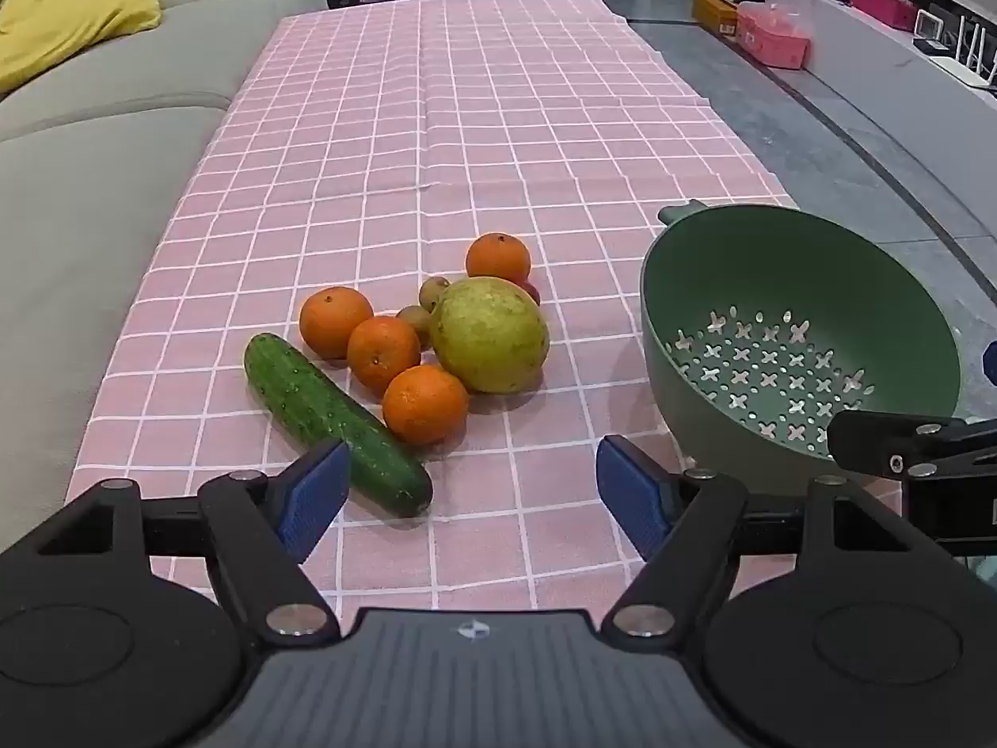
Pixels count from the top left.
Q1. A crop window starts centred on the image; to move it farther from the cucumber, should it slide left or right?
A1. Right.

Q2. A person stands opposite the camera, facing it. Is 'reach left from the large green-yellow fruit @ (489, 333)' the right advice for getting the cucumber?
A2. No.

Q3. If the yellow cushion @ (49, 19) were knocked straight sideways toward the farther of the photo's left and right edges, which edge would it head for, left or right?
A3. Right.

